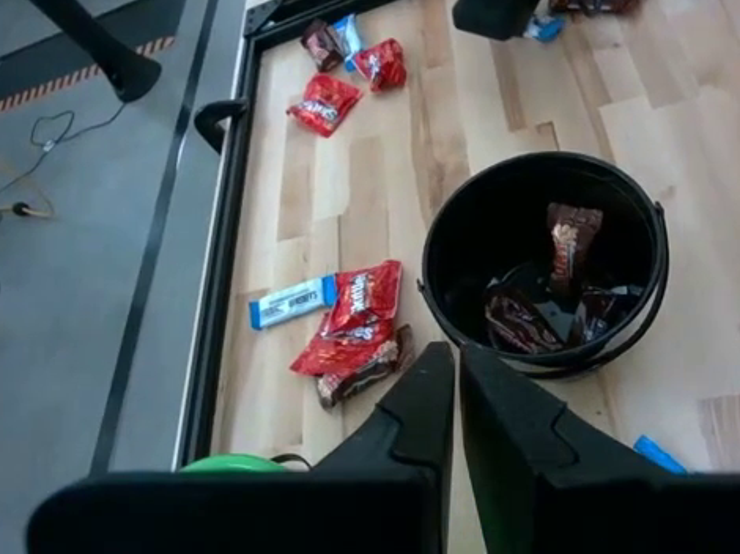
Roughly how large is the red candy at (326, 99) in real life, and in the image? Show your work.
True size ≈ 7.1 cm
Edge pixels: (307, 126), (341, 80)
Apparent size = √((341 - 307)² + (126 - 80)²) = 57 px
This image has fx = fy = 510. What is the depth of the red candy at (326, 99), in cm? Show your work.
Depth = focal length × true size / apparent size = 510 × 7.1 / 57 = 63.5 cm
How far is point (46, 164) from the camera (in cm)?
253.3
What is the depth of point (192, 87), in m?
2.370
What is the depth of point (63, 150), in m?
2.536
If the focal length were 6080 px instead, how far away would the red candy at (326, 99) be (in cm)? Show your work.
Depth = focal length × true size / apparent size = 6080 × 7.1 / 57 = 757.3 cm
